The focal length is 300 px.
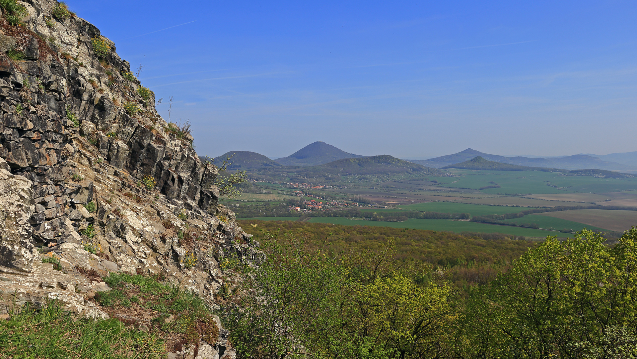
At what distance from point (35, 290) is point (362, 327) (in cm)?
2338

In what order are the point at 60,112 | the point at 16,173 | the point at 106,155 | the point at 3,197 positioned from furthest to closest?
the point at 106,155
the point at 60,112
the point at 16,173
the point at 3,197

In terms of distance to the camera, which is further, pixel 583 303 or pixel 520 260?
pixel 520 260

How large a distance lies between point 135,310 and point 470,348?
28218 mm

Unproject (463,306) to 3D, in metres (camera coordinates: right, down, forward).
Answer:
(19.26, 16.92, 39.38)

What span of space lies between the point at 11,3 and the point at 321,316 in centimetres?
2399

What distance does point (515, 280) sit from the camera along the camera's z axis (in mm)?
24969

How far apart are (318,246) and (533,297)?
1720cm

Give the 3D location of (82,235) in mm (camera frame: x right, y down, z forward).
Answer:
(-11857, 2788, 14852)

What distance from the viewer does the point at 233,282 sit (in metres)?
21.8

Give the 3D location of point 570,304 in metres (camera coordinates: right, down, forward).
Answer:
(16.01, 7.94, 18.81)

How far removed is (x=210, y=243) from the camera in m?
23.1

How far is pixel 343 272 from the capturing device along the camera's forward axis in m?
22.8

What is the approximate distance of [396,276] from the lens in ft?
88.1

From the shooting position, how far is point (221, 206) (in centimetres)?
3472

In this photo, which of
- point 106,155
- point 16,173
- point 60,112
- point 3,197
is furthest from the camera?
point 106,155

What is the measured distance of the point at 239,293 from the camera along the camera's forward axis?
68.0 feet

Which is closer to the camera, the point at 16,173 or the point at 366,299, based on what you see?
the point at 16,173

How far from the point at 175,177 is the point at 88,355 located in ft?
67.8

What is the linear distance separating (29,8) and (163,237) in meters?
16.2

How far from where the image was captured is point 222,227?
27344 mm

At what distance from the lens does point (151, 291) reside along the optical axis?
12.8 meters

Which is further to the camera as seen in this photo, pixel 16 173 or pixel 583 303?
pixel 583 303
